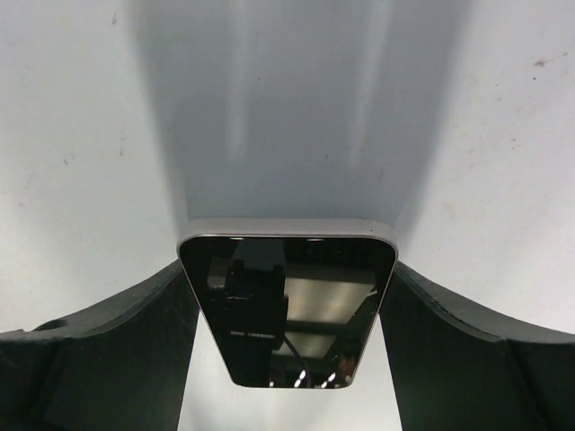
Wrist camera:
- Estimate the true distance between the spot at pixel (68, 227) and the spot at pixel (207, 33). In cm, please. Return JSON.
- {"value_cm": 10.0}
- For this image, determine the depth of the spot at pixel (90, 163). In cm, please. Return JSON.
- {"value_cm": 12.6}
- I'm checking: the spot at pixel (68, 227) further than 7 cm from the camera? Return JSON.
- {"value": true}
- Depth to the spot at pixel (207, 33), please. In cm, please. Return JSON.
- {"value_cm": 10.2}
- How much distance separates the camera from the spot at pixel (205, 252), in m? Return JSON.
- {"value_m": 0.120}
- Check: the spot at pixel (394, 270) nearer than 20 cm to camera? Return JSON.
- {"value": true}
